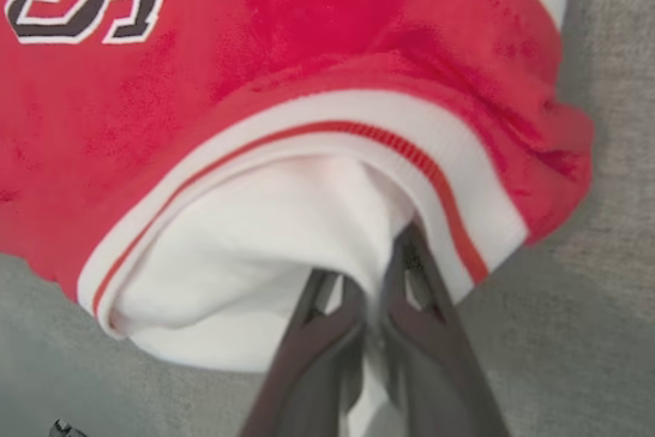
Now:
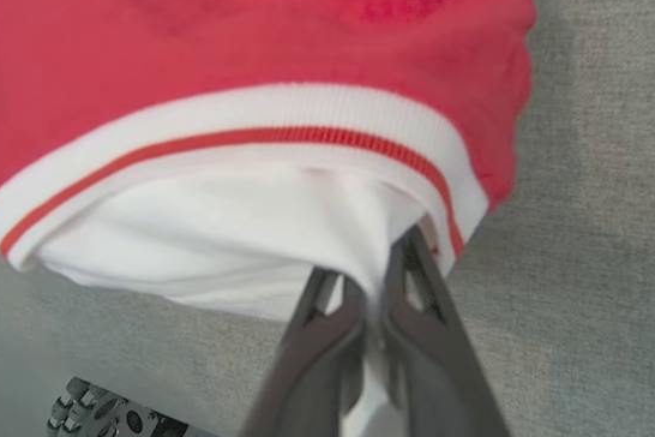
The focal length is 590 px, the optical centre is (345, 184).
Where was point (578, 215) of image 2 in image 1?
out of view
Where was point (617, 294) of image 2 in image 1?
out of view
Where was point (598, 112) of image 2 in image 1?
out of view
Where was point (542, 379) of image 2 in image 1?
out of view
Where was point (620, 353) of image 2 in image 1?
out of view
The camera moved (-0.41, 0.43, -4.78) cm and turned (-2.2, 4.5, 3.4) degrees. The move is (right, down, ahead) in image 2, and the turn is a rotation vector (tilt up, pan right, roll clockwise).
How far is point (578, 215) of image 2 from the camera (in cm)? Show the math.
Match in image 1: out of view, so can't triangulate
Depth by eye ≈ 15.9 cm
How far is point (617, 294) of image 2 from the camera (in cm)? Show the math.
Match in image 1: out of view, so can't triangulate
Depth by eye ≈ 15.9 cm
